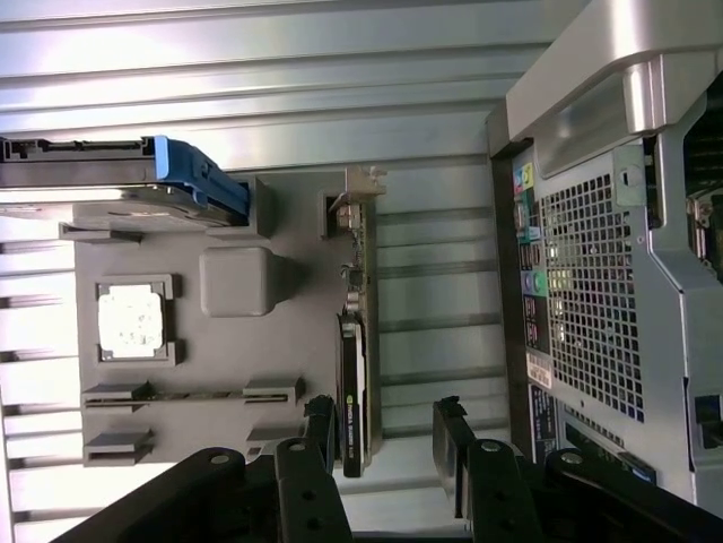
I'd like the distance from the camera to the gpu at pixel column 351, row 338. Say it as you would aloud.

twenty-five centimetres

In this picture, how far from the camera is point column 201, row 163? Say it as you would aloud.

nineteen centimetres

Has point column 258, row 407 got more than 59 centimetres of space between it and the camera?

no

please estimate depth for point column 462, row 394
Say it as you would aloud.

thirty-three centimetres

